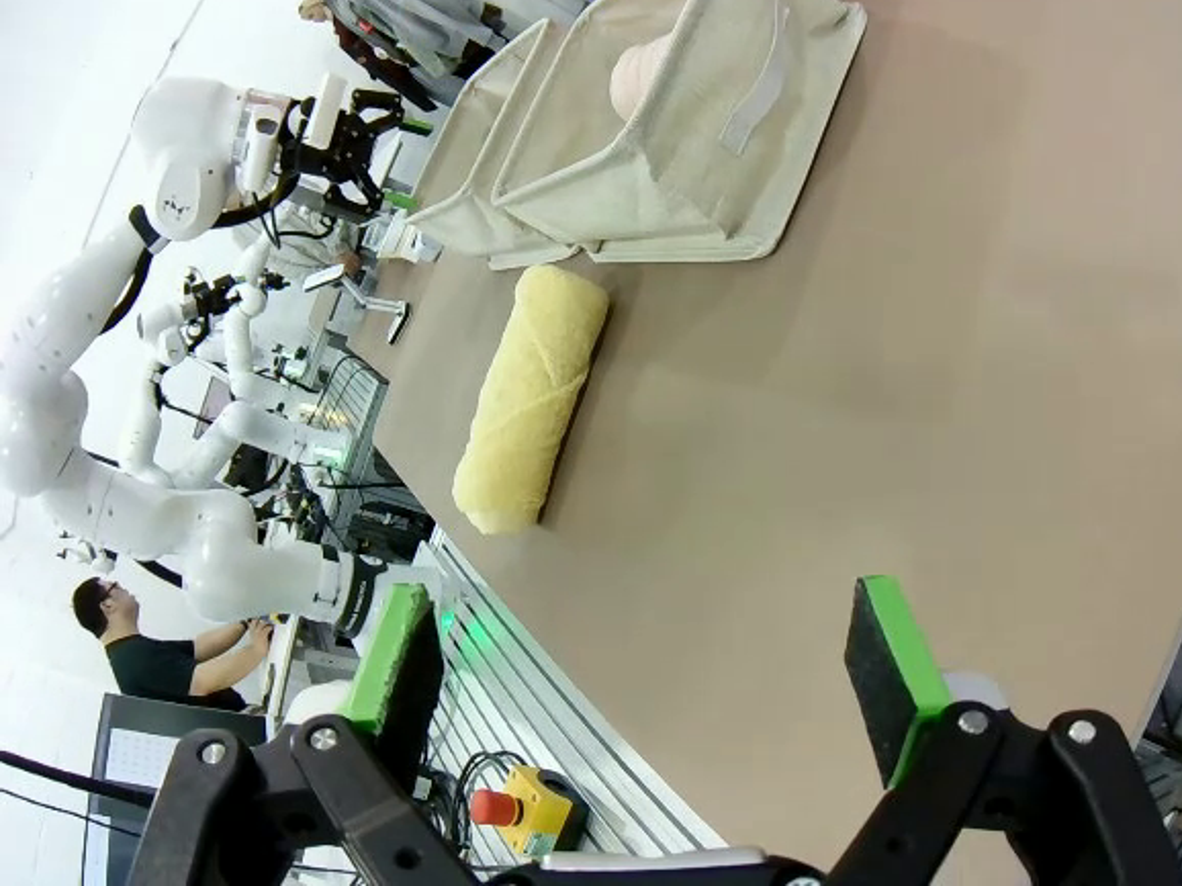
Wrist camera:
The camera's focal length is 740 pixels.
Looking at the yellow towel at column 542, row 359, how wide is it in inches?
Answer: About 3.0 in
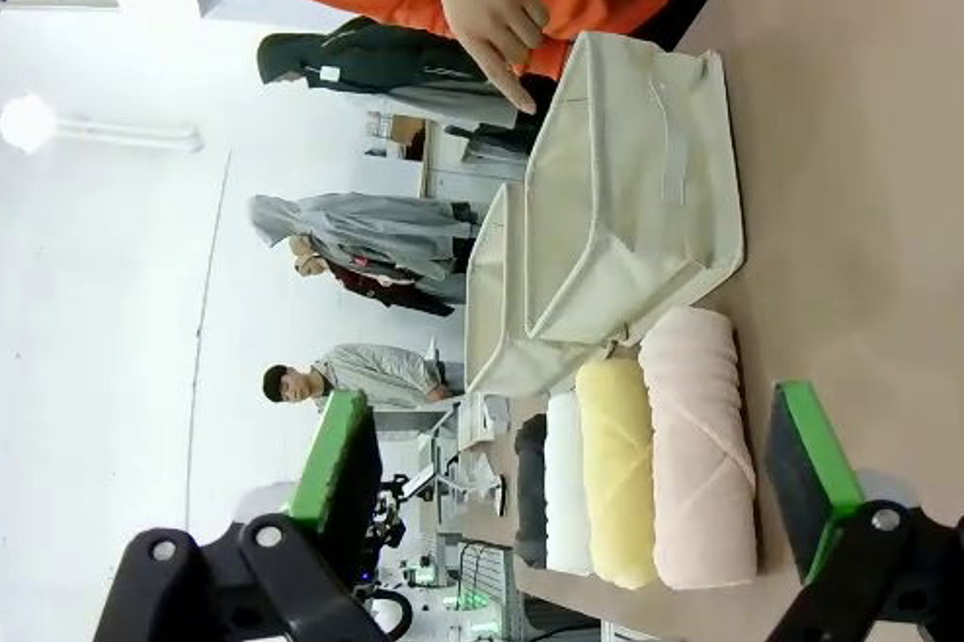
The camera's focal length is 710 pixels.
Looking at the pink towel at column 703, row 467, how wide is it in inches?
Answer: About 2.7 in
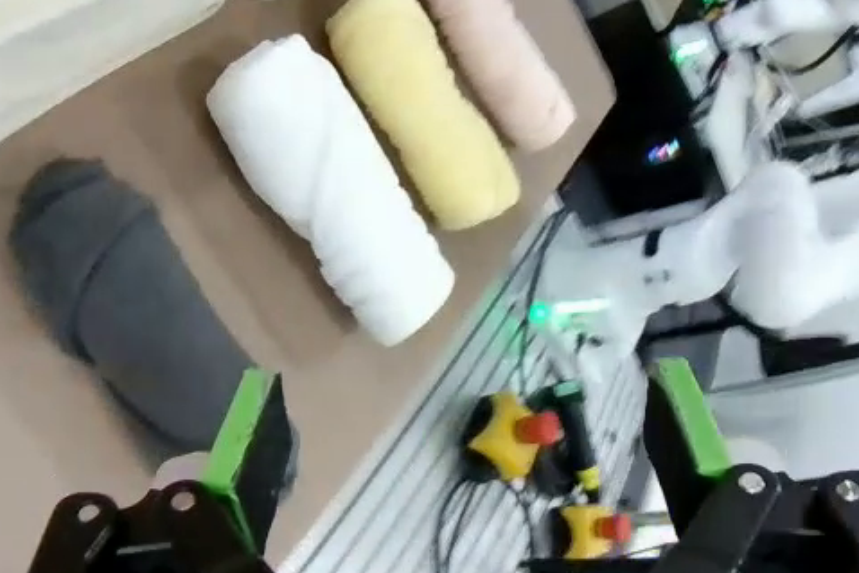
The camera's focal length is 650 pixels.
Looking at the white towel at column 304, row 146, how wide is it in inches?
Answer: About 3.0 in
